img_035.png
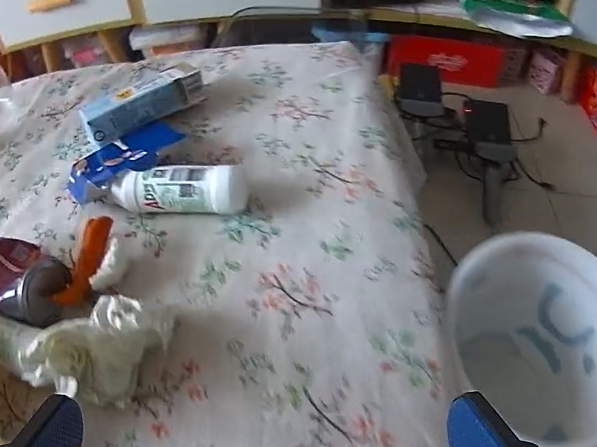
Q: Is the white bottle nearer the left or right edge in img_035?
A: Left.
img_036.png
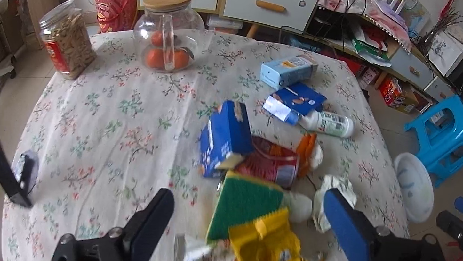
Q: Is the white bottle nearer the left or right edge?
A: Right.
